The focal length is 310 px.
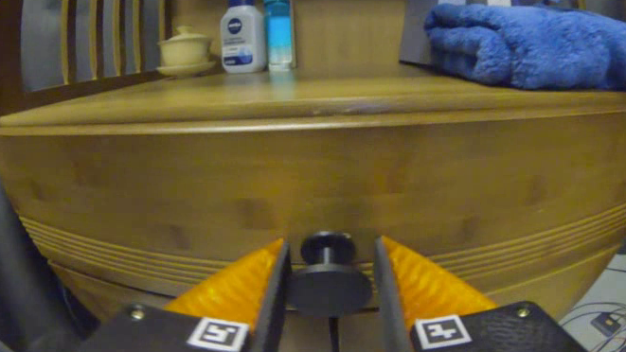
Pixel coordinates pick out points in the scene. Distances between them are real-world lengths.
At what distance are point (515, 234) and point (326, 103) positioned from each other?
13.8 centimetres

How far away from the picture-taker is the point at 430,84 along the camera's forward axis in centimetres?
17.2

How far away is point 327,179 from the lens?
0.137 meters

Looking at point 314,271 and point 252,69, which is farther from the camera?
point 252,69

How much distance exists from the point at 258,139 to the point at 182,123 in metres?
0.042

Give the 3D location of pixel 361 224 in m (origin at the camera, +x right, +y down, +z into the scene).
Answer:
(0.023, 0.027, 0.147)

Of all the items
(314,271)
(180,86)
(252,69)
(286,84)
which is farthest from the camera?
(252,69)

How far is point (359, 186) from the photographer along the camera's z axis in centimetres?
13.8

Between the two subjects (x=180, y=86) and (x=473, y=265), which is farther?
(x=180, y=86)

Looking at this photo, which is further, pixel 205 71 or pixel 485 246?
pixel 205 71

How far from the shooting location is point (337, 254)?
0.475ft

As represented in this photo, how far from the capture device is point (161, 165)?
5.40 inches

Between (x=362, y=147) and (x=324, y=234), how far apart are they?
0.051 metres

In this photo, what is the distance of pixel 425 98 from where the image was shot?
0.131m

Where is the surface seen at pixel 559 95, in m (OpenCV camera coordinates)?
(0.135, -0.045, 0.126)

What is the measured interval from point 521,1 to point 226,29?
0.386 meters

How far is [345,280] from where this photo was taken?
11.9 centimetres

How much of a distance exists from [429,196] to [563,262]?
146 mm

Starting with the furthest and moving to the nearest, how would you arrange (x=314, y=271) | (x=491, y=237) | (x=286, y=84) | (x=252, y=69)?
(x=252, y=69), (x=286, y=84), (x=491, y=237), (x=314, y=271)

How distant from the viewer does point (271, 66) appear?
40.5 cm

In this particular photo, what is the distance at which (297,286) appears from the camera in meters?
0.121

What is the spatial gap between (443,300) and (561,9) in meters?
0.320

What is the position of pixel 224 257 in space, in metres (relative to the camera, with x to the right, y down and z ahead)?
(-0.048, 0.052, 0.159)
